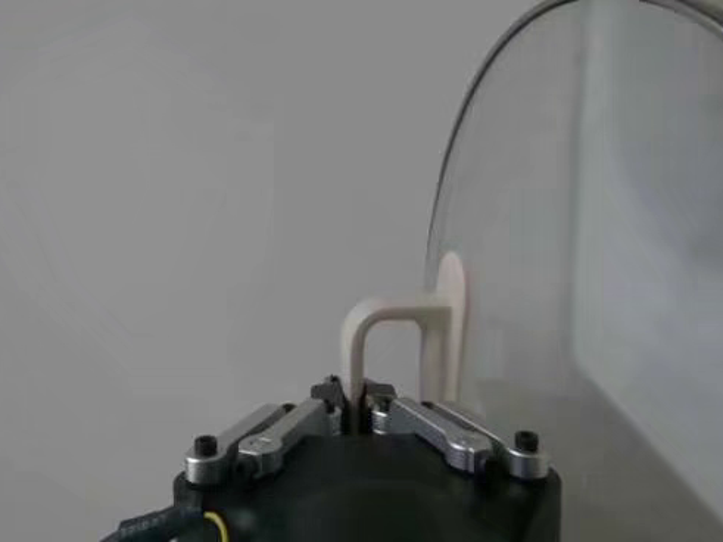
- camera depth of point (402, 103): 54.5 centimetres
- point (209, 432) depth: 65.9 centimetres
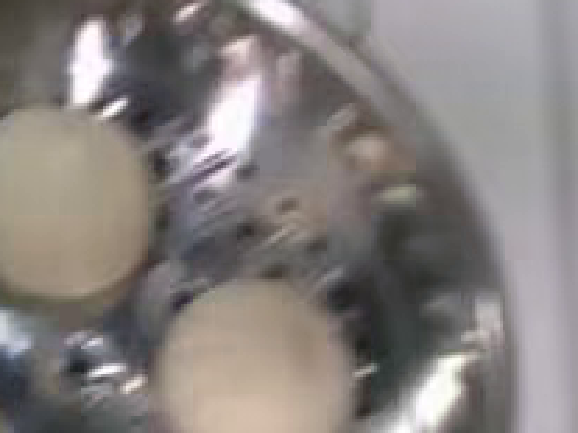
- camera depth of point (252, 263): 38.9 centimetres
- point (238, 196) depth: 40.3 centimetres
